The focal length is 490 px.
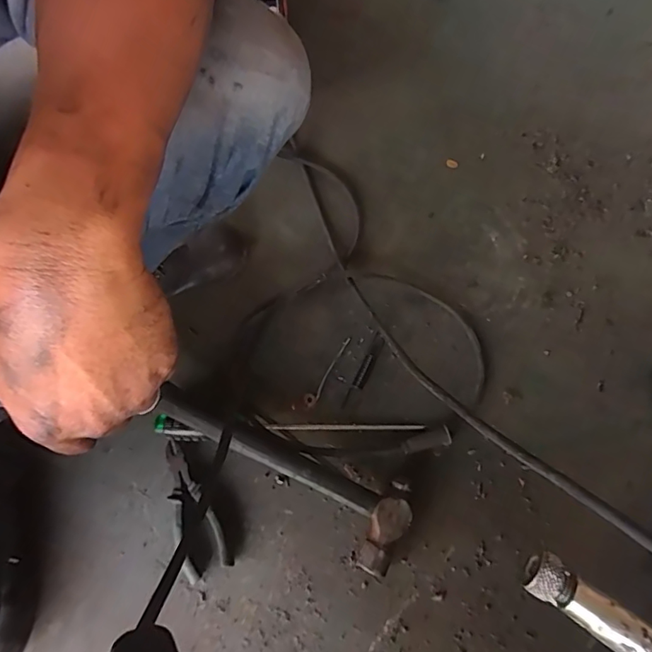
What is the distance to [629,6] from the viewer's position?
776mm

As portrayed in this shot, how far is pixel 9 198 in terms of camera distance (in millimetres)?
193

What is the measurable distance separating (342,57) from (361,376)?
50.1 centimetres

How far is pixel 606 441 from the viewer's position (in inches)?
24.35

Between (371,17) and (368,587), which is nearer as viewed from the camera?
(368,587)

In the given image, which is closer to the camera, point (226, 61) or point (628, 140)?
point (226, 61)

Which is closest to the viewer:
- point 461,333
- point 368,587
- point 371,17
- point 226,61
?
point 226,61

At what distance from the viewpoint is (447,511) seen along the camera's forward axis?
0.616 metres

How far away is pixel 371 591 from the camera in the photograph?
593 millimetres

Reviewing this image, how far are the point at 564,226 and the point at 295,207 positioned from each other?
38.9cm

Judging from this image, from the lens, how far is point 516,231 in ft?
2.284

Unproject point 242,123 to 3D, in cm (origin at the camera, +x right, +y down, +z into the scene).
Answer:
(-5.6, -13.6, 32.2)

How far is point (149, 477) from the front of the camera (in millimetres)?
631

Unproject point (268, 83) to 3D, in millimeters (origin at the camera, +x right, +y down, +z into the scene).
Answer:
(-37, -157, 309)

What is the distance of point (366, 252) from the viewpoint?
684 mm

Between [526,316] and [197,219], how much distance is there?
0.478 m

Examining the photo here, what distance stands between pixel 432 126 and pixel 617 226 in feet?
1.016

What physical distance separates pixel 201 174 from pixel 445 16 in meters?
0.668

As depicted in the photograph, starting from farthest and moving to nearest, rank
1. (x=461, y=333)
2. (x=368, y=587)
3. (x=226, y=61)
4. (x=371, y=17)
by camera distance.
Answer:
(x=371, y=17), (x=461, y=333), (x=368, y=587), (x=226, y=61)

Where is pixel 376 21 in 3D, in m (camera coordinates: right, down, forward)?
(0.083, -0.505, 0.778)

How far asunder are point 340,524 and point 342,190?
1.467ft

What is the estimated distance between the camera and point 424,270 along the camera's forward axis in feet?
2.234

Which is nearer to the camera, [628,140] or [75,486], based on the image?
[75,486]
